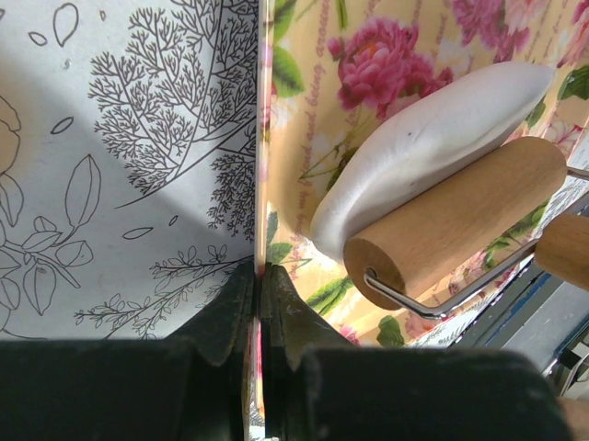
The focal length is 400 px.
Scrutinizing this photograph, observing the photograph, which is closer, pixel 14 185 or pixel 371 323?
pixel 14 185

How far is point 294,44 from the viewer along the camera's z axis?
4.44 inches

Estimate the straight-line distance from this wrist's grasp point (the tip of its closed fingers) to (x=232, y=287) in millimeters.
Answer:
37

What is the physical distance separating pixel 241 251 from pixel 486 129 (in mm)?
102

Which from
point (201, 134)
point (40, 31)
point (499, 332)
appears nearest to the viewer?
point (40, 31)

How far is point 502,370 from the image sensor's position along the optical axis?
0.033 m

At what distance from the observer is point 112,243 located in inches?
4.39

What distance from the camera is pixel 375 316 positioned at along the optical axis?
8.78 inches

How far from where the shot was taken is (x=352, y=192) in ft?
0.445

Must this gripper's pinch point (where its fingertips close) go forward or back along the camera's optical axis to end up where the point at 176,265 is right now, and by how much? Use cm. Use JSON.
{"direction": "back", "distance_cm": 1.9}

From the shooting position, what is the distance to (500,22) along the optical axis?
0.161m

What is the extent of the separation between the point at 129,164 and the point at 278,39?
2.11 inches

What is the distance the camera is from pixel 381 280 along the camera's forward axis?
0.453 feet

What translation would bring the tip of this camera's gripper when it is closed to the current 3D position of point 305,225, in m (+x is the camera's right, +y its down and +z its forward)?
(0.016, -0.018, 0.003)

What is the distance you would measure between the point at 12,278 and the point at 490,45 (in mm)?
188

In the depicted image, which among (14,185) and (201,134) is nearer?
(14,185)

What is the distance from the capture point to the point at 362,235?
140mm

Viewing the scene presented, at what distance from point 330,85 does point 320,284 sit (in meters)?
0.086

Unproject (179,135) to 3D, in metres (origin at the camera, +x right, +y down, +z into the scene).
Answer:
(-0.032, -0.024, 0.108)

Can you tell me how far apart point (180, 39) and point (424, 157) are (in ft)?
0.298

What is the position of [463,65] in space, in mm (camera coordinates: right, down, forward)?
(67, -62, 162)

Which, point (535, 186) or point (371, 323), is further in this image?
point (371, 323)

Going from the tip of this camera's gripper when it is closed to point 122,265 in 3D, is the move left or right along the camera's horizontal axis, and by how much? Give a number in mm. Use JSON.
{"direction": "left", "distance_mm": 40}

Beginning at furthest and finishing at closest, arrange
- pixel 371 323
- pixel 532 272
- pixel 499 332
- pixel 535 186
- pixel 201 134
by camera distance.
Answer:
pixel 499 332
pixel 532 272
pixel 371 323
pixel 535 186
pixel 201 134

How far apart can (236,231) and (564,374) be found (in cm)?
89.2

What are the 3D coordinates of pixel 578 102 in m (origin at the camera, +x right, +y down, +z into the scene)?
(0.160, -0.067, 0.235)

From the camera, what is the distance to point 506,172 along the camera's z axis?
0.531ft
